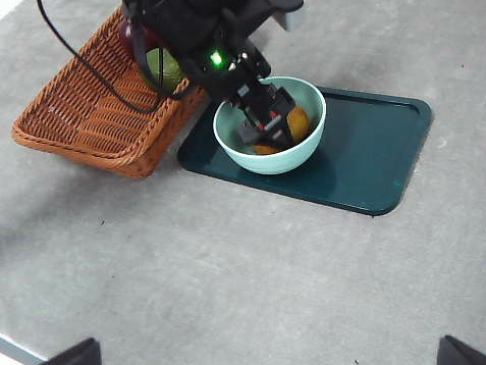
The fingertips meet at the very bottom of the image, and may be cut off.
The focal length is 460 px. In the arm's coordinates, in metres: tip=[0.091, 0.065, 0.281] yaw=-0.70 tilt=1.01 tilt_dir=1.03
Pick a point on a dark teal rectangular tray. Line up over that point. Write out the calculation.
Dark teal rectangular tray: at (359, 168)
Spot straight below the gripper: below the picture
Offset right in the picture ≈ 0.036 m
Offset up in the picture ≈ 0.302 m
Picture right, in the arm's axes = (cos(yaw), sin(yaw)) = (cos(-0.70), sin(-0.70)) = (0.765, -0.644)
Picture up, in the arm's axes = (-sin(yaw), cos(yaw)) = (0.644, 0.765)
Move = offset right × picture right + offset up × picture up = 0.036 × (0.765, -0.644) + 0.302 × (0.644, 0.765) = (0.222, 0.208) m
Goal = tip + move = (0.091, 0.065) + (0.222, 0.208) = (0.313, 0.273) m
Distance to move = √(0.222² + 0.208²) = 0.304 m
Lined up already (within 0.02 m)? 0.304 ≥ 0.02, so no
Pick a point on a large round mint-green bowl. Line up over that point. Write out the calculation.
Large round mint-green bowl: at (307, 95)
Spot straight below the gripper: below the picture
Offset right in the picture ≈ -0.009 m
Offset up in the picture ≈ 0.370 m
Picture right, in the arm's axes = (cos(yaw), sin(yaw)) = (cos(-0.70), sin(-0.70)) = (0.765, -0.644)
Picture up, in the arm's axes = (-sin(yaw), cos(yaw)) = (0.644, 0.765)
Move = offset right × picture right + offset up × picture up = -0.009 × (0.765, -0.644) + 0.370 × (0.644, 0.765) = (0.231, 0.289) m
Goal = tip + move = (0.091, 0.065) + (0.231, 0.289) = (0.322, 0.354) m
Distance to move = √(0.231² + 0.289²) = 0.370 m
Lined up already (within 0.02 m)? 0.370 ≥ 0.02, so no
